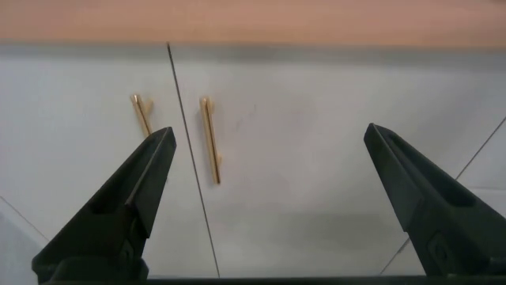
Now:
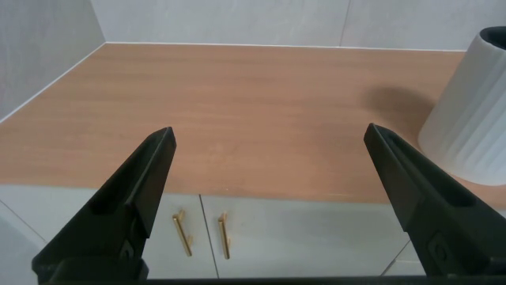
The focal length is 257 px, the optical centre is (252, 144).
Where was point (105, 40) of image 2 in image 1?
out of view
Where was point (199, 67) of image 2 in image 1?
out of view
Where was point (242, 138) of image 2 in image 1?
out of view
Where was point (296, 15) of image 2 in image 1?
out of view
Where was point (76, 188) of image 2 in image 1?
out of view
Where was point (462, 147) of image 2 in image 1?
out of view
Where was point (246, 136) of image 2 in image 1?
out of view
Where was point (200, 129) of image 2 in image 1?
out of view
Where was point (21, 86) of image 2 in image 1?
out of view
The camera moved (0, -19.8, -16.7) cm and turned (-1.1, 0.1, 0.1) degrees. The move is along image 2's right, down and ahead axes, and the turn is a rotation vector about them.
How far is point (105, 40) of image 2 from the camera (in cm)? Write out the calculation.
In image 1: out of view, so can't triangulate
Estimated depth ≈ 86.7 cm
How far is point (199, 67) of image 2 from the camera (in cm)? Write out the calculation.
In image 1: out of view, so can't triangulate
Estimated depth ≈ 71.6 cm
